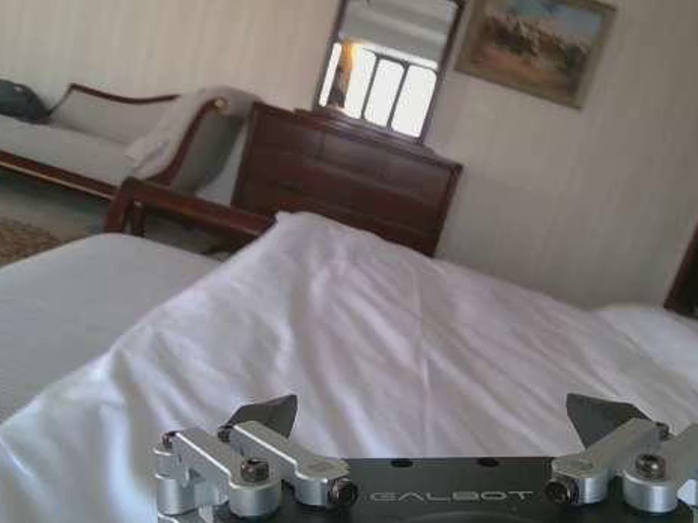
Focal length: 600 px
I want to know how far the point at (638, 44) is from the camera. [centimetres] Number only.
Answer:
336.9
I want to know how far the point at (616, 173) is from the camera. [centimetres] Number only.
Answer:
352.4
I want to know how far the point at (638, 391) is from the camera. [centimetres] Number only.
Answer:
103.8
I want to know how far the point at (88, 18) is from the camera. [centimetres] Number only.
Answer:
362.2
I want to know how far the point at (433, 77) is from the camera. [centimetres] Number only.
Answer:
348.7
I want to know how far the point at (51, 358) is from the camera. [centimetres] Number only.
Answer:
96.9
